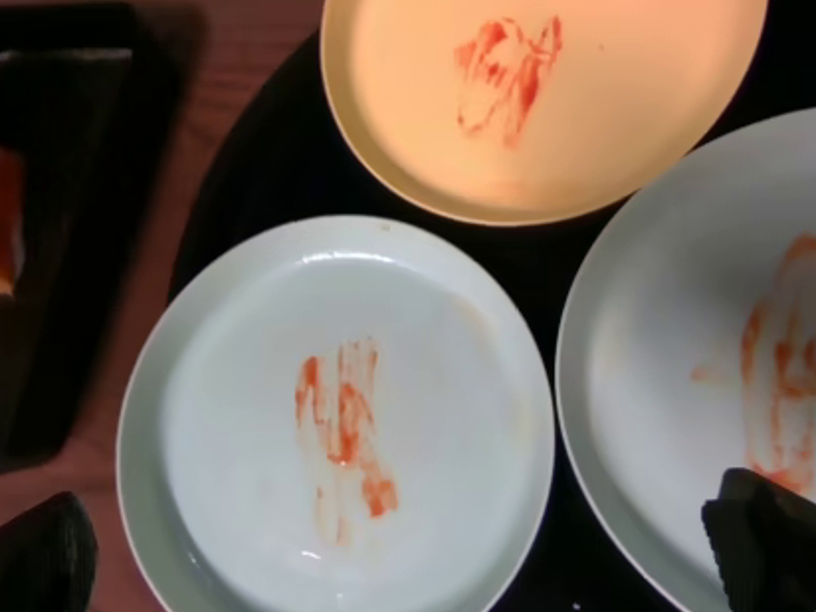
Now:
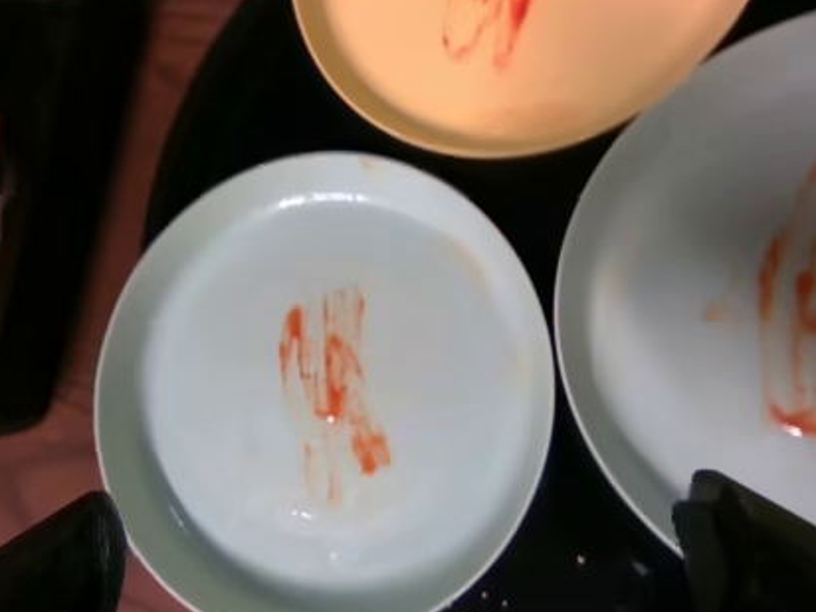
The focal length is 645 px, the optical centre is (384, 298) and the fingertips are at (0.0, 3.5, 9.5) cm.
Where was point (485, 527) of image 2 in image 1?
[484, 573]
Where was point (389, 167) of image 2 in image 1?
[405, 231]
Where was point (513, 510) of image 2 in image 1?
[512, 557]
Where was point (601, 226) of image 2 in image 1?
[600, 292]
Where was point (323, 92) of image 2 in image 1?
[346, 159]
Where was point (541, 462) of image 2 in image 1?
[540, 513]
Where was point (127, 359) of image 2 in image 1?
[150, 400]
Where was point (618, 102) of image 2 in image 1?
[618, 180]
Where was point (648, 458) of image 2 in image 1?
[642, 511]
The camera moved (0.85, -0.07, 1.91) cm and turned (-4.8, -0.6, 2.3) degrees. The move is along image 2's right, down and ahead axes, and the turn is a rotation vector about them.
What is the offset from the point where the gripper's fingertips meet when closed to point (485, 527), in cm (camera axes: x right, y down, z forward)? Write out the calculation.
Same point in image 1: (484, 573)
Lens distortion: small
Without the rotation = (484, 573) rotated by (4.8, 0.6, -2.3) degrees = (497, 507)
Shift in y = 507 - 527 = -20 px
Pixels from centre = 507 - 298 = 209 px
Depth = (focal length * move down - pixels from centre * move ahead) / shift = (645 * (-0.07) - 209 * 1.91) / (-20) = (-45.15 - 399.19) / (-20) = -444.34 / (-20) = 22.2 cm
Right of the camera = (x - centre x) * depth / focal length = (485 - 384) * 22.2 / 645 = 3.5 cm
Down from the camera = (y - centre y) * depth / focal length = (527 - 298) * 22.2 / 645 = 7.9 cm
From the fingertips = (right, down, depth) - fingertips = (3.5, 7.9, 22.2) - (0.0, 3.5, 9.5) = (3.5, 4.4, 12.7) cm
If I closed now, would that point be between the fingertips? no
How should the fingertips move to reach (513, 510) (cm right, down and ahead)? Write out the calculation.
Same point in image 1: (512, 557)
Lens distortion: small, but the parallax is too slight for a reliable depth
Estimated depth ~ 21.4 cm
Right of the camera = (x - centre x) * depth / focal length = (513 - 384) * 21.4 / 645 = 4.3 cm
Down from the camera = (y - centre y) * depth / focal length = (510 - 298) * 21.4 / 645 = 7.0 cm
From the fingertips = (right, down, depth) - fingertips = (4.3, 7.0, 21.4) - (0.0, 3.5, 9.5) = (4.3, 3.5, 11.9) cm
If I closed now, would that point be between the fingertips? no
